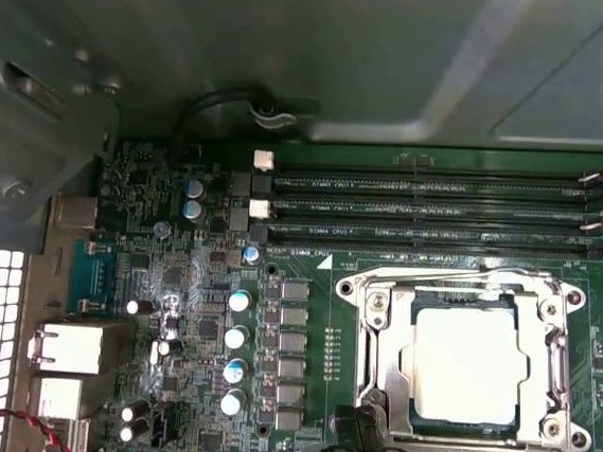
What is the Euclidean distance between the silver cpu cover at <554, 366> and the point at <166, 124>? Reply in plain English. Answer: Somewhere around 18.6 cm.
Who's closer to the camera, the silver cpu cover at <554, 366> or the point at <457, 31>? Reply in plain English. Answer: The point at <457, 31> is in front.
Work out how far the point at <193, 197> is from the camera's viewpoint. Reply in plain English. Answer: Roughly 18.2 cm.
Between the point at <232, 313> and the point at <338, 101>, how far is it? Reply in plain English. Answer: Just about 9.7 cm.
Camera distance of the point at <420, 247>? Reply in plain English. Answer: Estimated at 17.8 cm.
I'd like to know the distance between the point at <193, 197> and the point at <457, 31>. Reply in plain English. Answer: Best guess: 11.9 cm.
